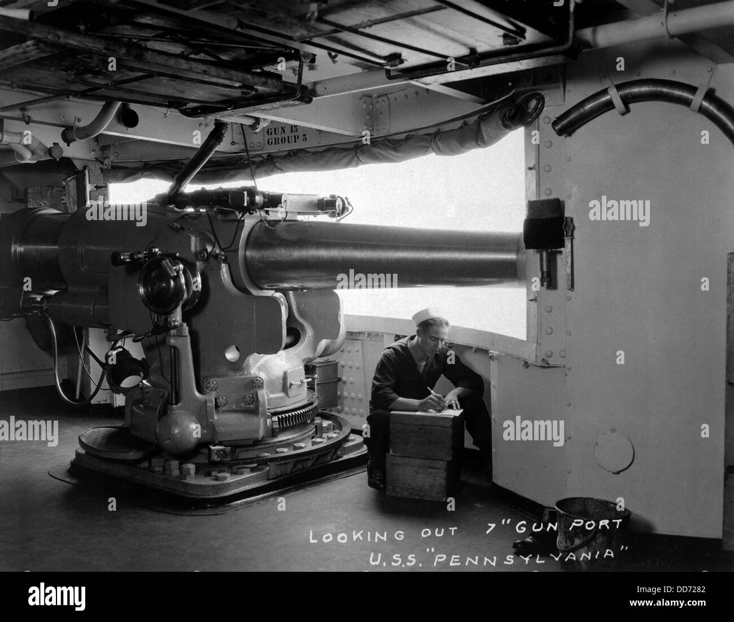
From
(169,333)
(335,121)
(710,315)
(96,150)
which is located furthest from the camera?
(96,150)

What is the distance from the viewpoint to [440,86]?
15.2 ft

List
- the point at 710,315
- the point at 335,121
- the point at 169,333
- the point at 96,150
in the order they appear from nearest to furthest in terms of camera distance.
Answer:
the point at 710,315, the point at 169,333, the point at 335,121, the point at 96,150

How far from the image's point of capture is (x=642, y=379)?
421 cm

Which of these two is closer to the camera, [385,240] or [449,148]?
[385,240]

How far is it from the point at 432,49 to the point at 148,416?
133 inches

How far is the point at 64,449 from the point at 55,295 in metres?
1.33

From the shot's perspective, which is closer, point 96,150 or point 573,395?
point 573,395

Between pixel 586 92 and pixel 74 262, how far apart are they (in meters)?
4.04

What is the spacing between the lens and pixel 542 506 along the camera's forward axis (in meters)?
4.73

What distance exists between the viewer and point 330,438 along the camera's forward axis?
5.84 m

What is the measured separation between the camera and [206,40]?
12.2 feet

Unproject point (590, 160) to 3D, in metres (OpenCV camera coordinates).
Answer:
(1.27, -0.86, 4.30)

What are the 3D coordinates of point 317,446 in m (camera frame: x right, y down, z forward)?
(-0.36, 1.00, 5.59)

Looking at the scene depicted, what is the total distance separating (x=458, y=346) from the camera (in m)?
6.16

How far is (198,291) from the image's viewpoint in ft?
17.4

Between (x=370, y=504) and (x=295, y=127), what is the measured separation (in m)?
4.09

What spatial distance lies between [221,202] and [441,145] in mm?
1759

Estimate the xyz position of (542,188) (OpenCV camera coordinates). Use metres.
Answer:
(1.05, -0.73, 4.52)

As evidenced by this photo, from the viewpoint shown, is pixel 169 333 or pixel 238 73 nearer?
pixel 238 73

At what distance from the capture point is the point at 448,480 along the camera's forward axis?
16.4 feet

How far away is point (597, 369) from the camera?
4.36 meters

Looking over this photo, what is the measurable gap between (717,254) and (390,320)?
11.1 ft
